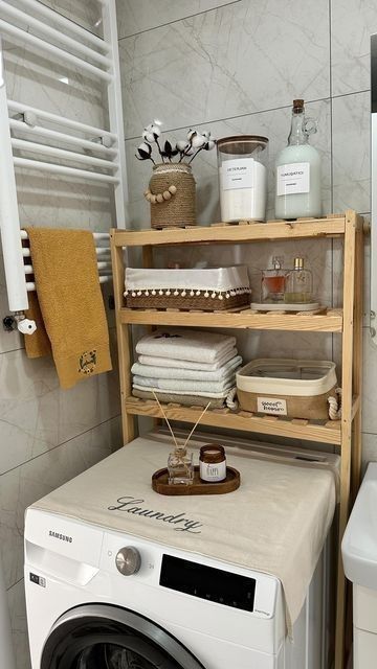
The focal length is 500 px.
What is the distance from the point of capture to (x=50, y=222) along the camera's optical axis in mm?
1413

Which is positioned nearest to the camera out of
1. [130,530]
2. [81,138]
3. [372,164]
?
[130,530]

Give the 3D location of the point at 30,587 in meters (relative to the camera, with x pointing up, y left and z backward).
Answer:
(-0.58, 0.36, -1.14)

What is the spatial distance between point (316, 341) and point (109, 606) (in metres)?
0.87

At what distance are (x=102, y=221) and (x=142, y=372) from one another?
1.72 ft

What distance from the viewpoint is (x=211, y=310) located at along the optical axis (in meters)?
1.34

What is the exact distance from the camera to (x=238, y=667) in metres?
0.91

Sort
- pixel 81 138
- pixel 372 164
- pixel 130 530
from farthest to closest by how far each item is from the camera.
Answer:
pixel 81 138
pixel 372 164
pixel 130 530

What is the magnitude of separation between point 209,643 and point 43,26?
1432mm

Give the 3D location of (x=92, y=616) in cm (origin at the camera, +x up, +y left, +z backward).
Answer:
(-59, 20, -104)

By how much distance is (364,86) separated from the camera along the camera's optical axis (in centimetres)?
128

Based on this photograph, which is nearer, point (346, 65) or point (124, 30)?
point (346, 65)

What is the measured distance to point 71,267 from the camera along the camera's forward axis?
1342 millimetres

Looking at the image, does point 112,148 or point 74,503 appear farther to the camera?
point 112,148

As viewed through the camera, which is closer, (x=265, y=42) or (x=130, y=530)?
(x=130, y=530)

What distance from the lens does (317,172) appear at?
1.19m

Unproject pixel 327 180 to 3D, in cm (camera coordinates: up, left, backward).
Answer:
(42, -38, -136)

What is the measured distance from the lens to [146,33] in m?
1.58

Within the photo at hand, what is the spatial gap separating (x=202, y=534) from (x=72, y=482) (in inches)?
17.2

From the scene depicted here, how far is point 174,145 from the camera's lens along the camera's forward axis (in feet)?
5.16

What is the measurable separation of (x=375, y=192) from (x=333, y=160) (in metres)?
0.16

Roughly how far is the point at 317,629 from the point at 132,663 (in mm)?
465

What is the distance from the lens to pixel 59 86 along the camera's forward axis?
4.66 ft
